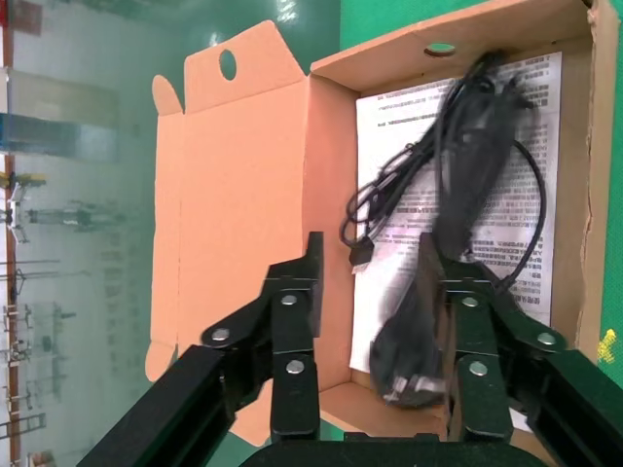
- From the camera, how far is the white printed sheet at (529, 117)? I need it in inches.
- Judging by eye, the white printed sheet at (529, 117) is 8.5 inches from the camera.
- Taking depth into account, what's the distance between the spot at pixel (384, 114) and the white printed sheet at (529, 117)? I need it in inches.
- The direct distance between the spot at pixel (384, 114) and the white printed sheet at (529, 117) works out to 4.1 inches.
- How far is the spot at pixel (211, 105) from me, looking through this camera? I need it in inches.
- In camera coordinates, the spot at pixel (211, 105) has a depth of 15.3 inches.
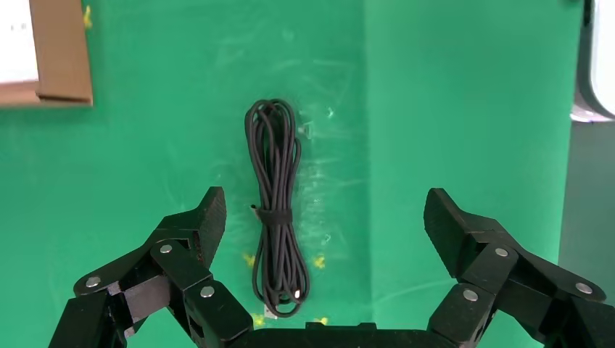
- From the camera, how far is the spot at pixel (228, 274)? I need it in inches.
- Judging by eye, the spot at pixel (228, 274) is 11.8 inches from the camera.
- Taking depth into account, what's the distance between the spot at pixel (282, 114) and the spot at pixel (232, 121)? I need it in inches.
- The direct distance between the spot at pixel (282, 114) and the spot at pixel (232, 121) works out to 1.9 inches.
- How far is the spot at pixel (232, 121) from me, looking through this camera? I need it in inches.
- In camera coordinates, the spot at pixel (232, 121) has a depth of 10.8 inches.
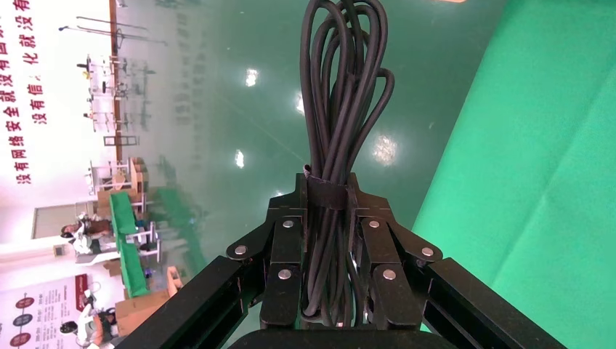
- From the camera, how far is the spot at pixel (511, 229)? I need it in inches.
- Judging by eye, the spot at pixel (511, 229) is 13.6 inches from the camera.
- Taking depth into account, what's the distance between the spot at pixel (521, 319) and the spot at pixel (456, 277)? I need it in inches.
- The direct distance between the spot at pixel (521, 319) and the spot at pixel (456, 277) works out to 0.8 inches.
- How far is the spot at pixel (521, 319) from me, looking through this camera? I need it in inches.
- In camera coordinates, the spot at pixel (521, 319) has a depth of 3.2 inches.
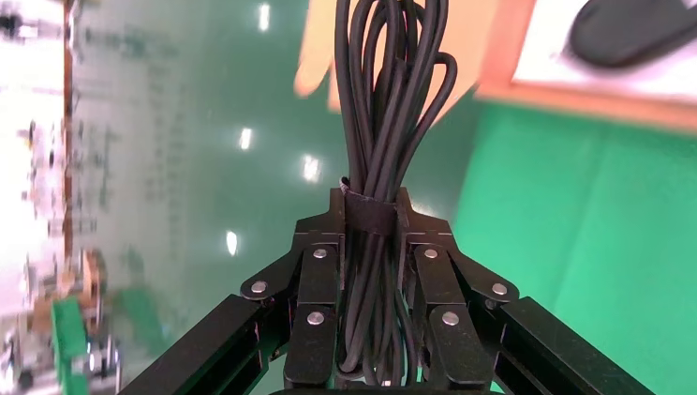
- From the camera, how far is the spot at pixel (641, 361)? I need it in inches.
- Judging by eye, the spot at pixel (641, 361) is 11.6 inches from the camera.
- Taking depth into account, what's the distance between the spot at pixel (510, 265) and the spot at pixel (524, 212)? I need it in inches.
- The direct distance between the spot at pixel (510, 265) and the spot at pixel (524, 212) works out to 2.0 inches.
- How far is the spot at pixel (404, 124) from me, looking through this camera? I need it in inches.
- In camera coordinates, the spot at pixel (404, 124) has a depth of 5.6 inches.
